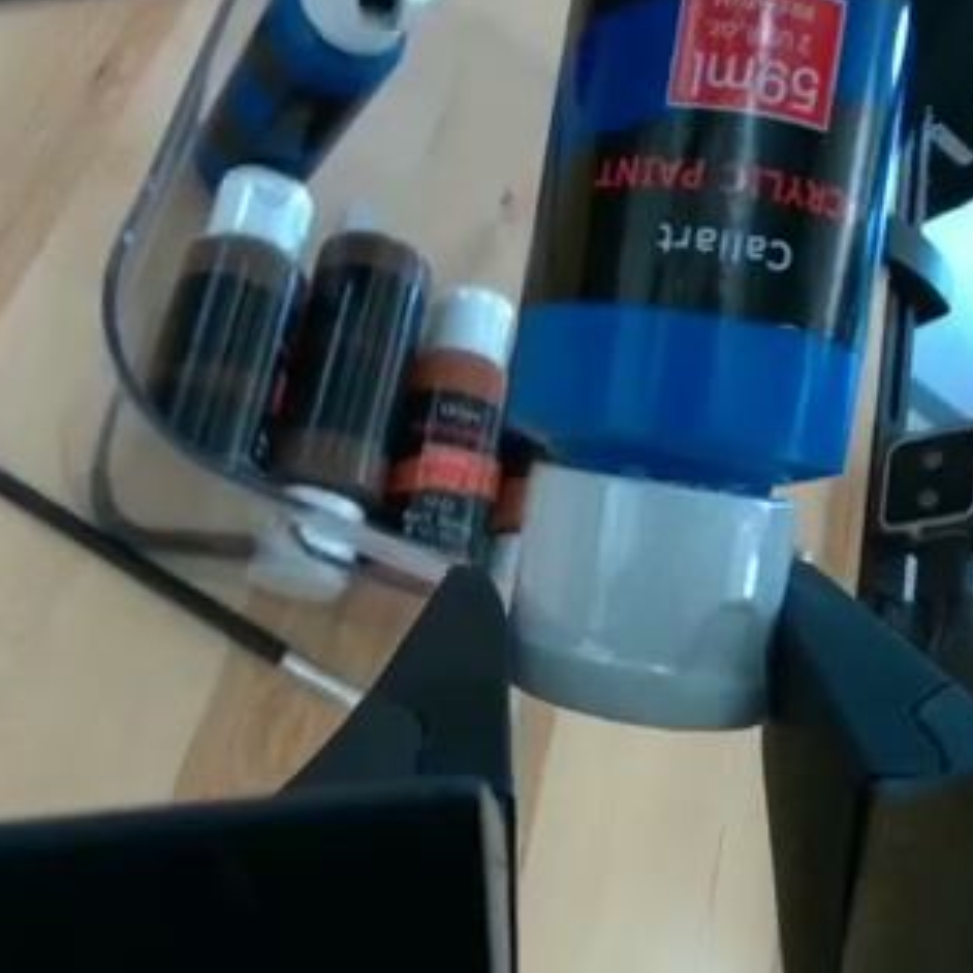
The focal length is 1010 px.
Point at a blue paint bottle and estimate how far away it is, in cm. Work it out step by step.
Position in the image: (323, 48)
Edges: (255, 26), (374, 91)
Apparent size = sqrt((374 - 255)**2 + (91 - 26)**2) = 136 px
Real size ~ 3.3 cm
Depth = focal length * real size / apparent size = 1010 * 3.3 / 136 = 24.5 cm
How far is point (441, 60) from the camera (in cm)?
36.3
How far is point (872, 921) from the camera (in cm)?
6.1
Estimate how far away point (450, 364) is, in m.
0.291
